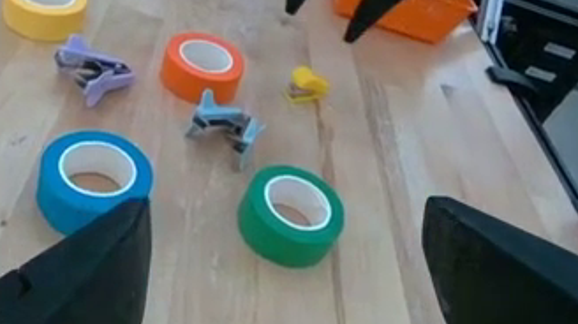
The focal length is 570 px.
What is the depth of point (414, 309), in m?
0.341
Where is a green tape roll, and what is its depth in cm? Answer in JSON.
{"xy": [291, 210], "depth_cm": 35.1}
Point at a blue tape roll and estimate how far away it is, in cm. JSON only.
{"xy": [88, 152], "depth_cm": 33.0}
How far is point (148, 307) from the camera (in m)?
0.289
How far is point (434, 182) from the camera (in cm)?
44.6
